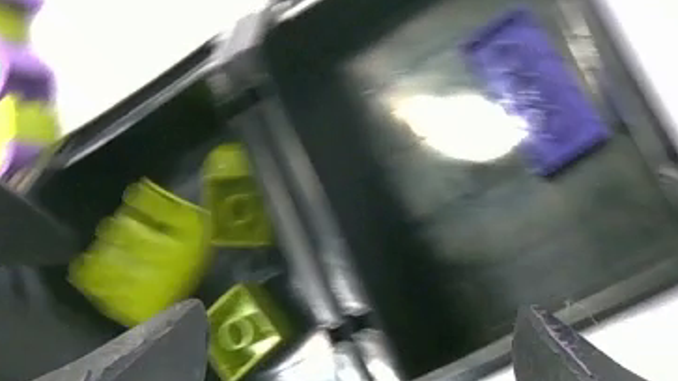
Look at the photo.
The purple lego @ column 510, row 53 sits 30 cm from the camera.
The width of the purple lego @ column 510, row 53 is 3 cm.
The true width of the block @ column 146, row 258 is 5 cm.
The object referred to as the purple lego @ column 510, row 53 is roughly 7 cm long.
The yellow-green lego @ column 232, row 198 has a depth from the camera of 32 cm.
